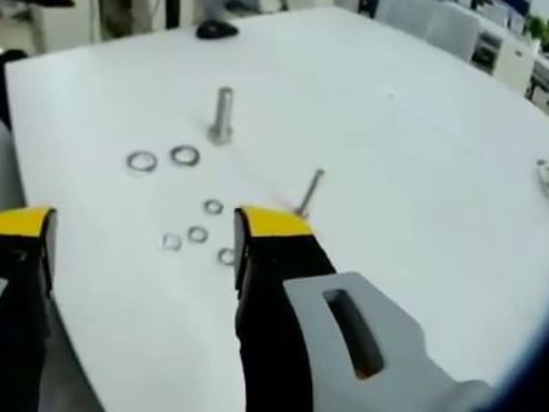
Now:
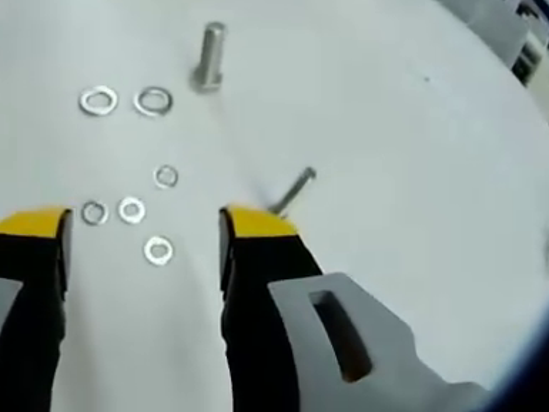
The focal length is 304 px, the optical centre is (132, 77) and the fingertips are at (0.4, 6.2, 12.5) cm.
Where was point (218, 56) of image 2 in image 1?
[229, 114]
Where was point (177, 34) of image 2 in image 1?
[184, 101]
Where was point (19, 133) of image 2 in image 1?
[80, 196]
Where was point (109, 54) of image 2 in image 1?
[135, 125]
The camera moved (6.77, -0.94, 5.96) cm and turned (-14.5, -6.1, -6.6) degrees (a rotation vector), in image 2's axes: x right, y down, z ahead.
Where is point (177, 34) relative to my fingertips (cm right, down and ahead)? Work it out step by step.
Match in image 1: (184, 101)
Lens distortion: small
With the camera's turn undone = (184, 101) rotated by (14.5, 6.1, 6.6) degrees = (220, 31)
Shift in x = 220 - 177 = 43 px
Pixels from centre = 220 - 132 = 88 px
Depth = (focal length * move right - pixels from centre * move ahead) / shift = (304 * 6.77 - 88 * 5.96) / 43 = (2058.08 - 524.48) / 43 = 1533.6 / 43 = 35.7 cm
Right of the camera = (x - centre x) * depth / focal length = (177 - 132) * 35.7 / 304 = 5.3 cm
Down from the camera = (y - centre y) * depth / focal length = (34 - 77) * 35.7 / 304 = -5.0 cm
Offset = (right, down, depth) - fingertips = (5.3, -5.0, 35.7) - (0.4, 6.2, 12.5) = (4.9, -11.2, 23.2) cm
Would the fingertips close on that exact spot? no
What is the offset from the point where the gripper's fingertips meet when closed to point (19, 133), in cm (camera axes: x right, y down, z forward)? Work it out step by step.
Match in image 1: (80, 196)
Lens distortion: small
With the camera's turn undone = (80, 196) rotated by (14.5, 6.1, 6.6) degrees = (107, 108)
Shift in x = 107 - 19 = 88 px
Pixels from centre = 107 - 132 = -25 px
Depth = (focal length * move right - pixels from centre * move ahead) / shift = (304 * 6.77 - (-25) * 5.96) / 88 = (2058.08 - (-149)) / 88 = 2207.08 / 88 = 25.1 cm
Right of the camera: about -10.0 cm
Down from the camera: about 5.0 cm
Offset = (right, down, depth) - fingertips = (-10.0, 5.0, 25.1) - (0.4, 6.2, 12.5) = (-10.4, -1.2, 12.6) cm
Would the fingertips close on that exact spot? no
